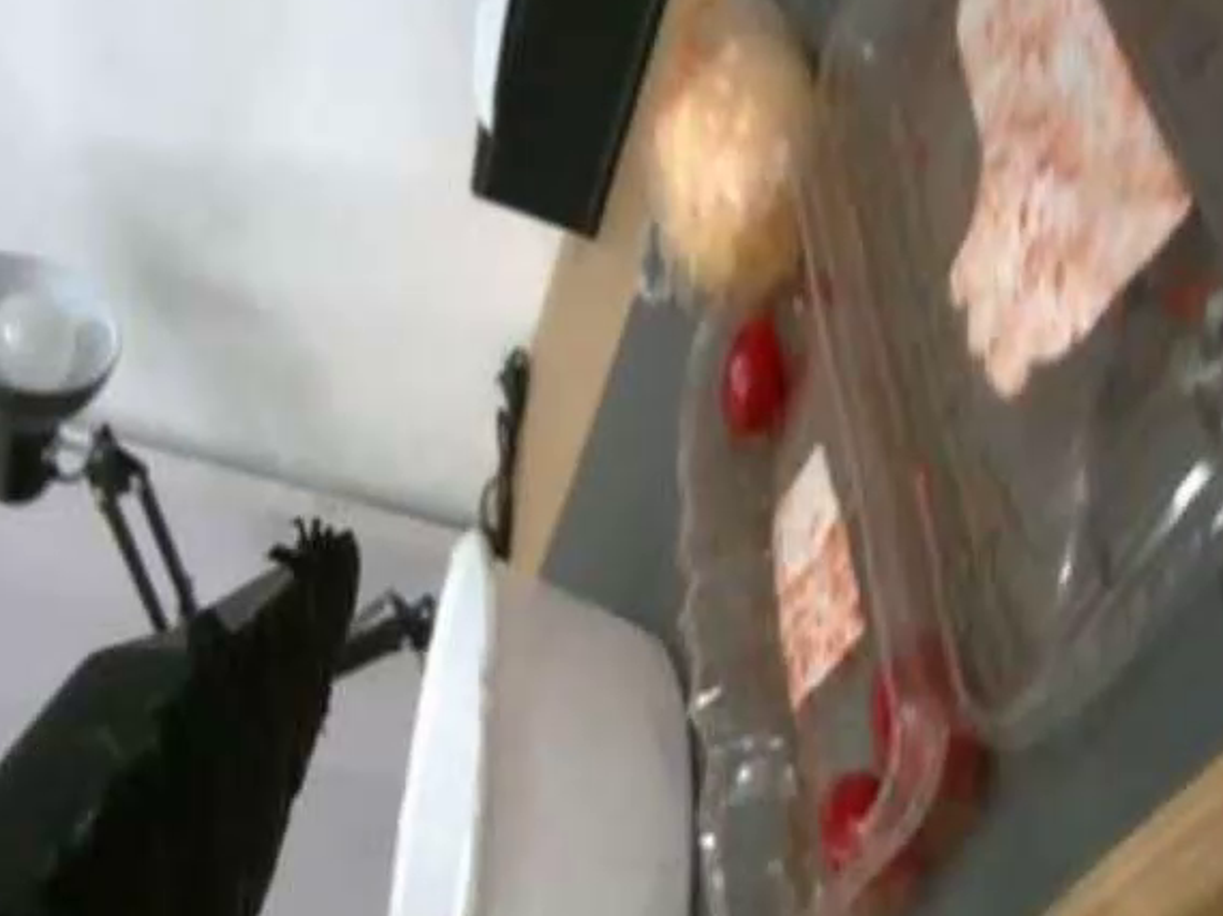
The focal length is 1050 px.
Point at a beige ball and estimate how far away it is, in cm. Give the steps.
Location: (730, 140)
Endpoints: (652, 141), (805, 158)
Span in pixels = √((805 - 652)² + (158 - 141)²) = 154 px
Actual span ≈ 5.9 cm
Depth = focal length × actual span / span in pixels = 1050 × 5.9 / 154 = 40.2 cm
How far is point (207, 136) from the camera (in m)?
0.867
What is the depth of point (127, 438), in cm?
105.9
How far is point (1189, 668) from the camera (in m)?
0.194
